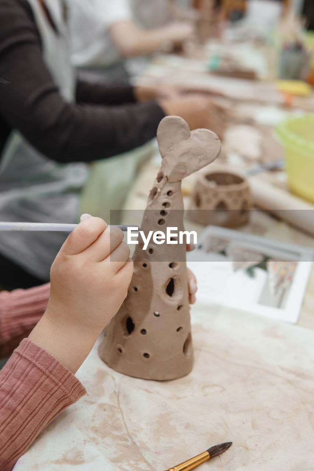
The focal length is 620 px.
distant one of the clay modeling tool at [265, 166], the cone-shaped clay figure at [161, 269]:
the clay modeling tool
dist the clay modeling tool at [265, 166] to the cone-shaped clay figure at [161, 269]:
42 cm
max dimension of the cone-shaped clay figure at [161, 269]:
18 cm
